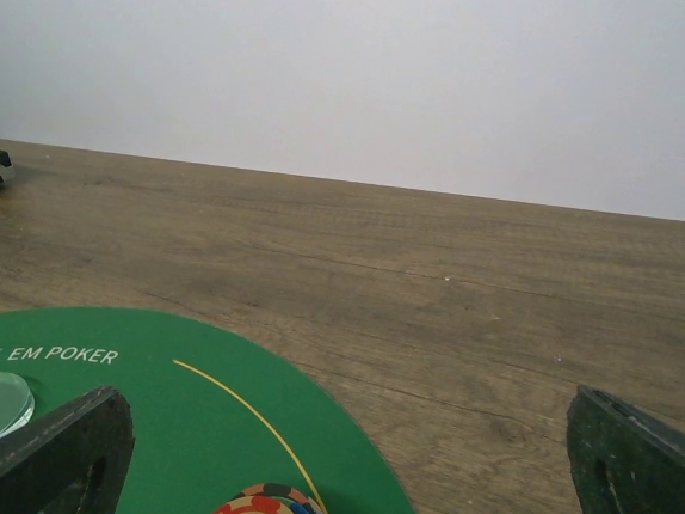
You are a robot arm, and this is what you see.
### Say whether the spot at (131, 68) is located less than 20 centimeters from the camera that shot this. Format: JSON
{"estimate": false}

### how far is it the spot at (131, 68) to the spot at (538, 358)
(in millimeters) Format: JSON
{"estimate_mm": 555}

